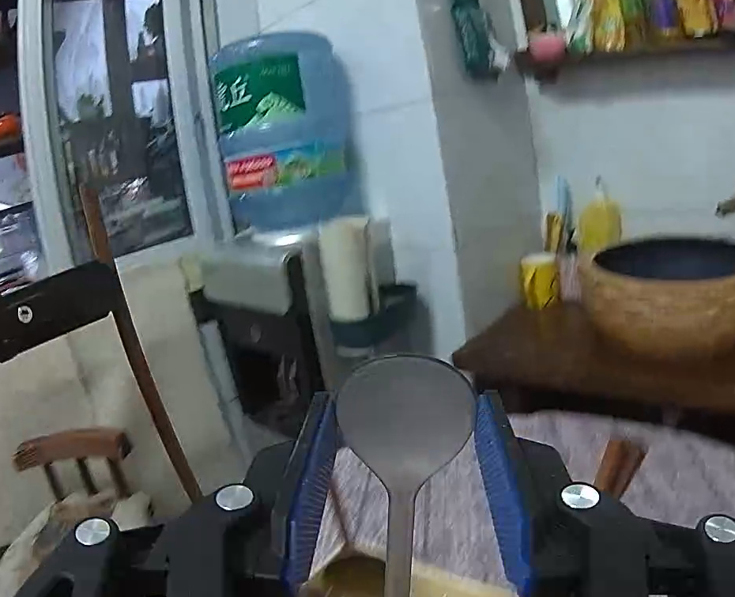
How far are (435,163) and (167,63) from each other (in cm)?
70.1

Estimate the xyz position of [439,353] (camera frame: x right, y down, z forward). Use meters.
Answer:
(0.153, 0.118, 1.027)

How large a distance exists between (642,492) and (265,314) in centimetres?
70.2

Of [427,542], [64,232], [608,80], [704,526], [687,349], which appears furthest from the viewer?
[608,80]

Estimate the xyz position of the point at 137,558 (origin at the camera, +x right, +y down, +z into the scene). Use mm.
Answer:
(-40, 45, 68)

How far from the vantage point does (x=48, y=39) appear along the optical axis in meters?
0.769

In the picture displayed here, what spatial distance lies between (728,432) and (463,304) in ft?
1.834

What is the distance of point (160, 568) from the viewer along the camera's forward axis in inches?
2.60

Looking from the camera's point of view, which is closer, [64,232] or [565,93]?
[64,232]

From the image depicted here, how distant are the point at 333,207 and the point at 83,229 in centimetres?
55.1

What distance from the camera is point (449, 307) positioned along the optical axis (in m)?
0.971

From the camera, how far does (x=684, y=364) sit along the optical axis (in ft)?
2.168

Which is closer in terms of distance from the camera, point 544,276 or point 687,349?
point 687,349

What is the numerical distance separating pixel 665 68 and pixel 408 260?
724 mm

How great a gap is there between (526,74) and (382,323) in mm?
723

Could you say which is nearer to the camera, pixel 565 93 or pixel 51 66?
pixel 51 66

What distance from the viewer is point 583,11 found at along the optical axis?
84.4cm

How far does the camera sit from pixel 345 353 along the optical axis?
2.904ft

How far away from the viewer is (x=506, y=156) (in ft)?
3.382

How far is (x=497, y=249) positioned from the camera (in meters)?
1.026

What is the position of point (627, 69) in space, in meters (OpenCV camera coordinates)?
(0.581, -0.515, 0.896)

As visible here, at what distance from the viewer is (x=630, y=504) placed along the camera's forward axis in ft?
1.411

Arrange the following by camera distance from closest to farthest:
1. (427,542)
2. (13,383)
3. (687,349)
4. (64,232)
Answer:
(427,542)
(687,349)
(13,383)
(64,232)
